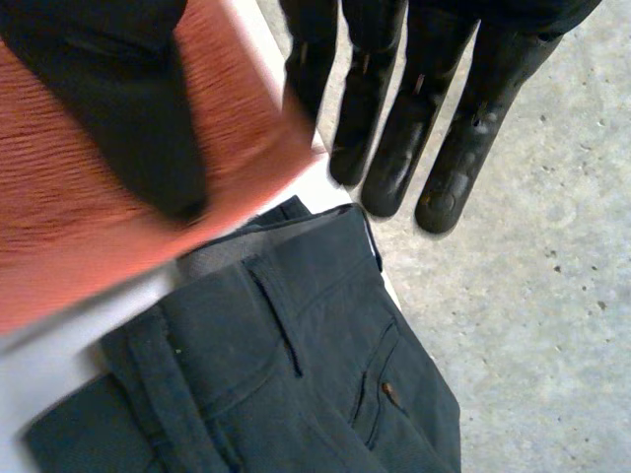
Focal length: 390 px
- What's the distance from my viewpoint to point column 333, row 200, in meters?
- 0.461 m
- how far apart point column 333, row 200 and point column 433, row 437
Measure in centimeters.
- 27.8 cm
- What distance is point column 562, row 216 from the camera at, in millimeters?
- 468 mm
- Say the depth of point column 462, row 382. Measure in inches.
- 23.1 in
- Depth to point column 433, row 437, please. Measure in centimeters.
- 24.7 cm
